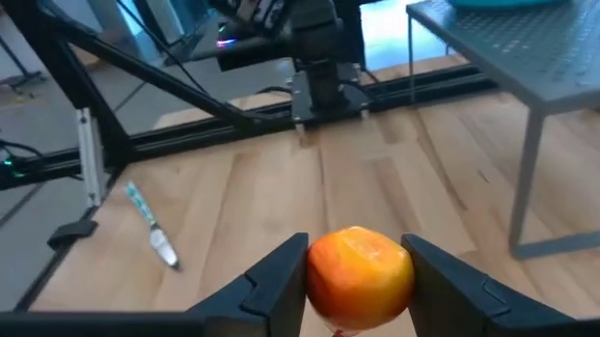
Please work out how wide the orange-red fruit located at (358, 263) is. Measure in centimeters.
Roughly 2.8 cm.

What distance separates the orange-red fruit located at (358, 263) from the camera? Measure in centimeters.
Depth: 8.4 cm.

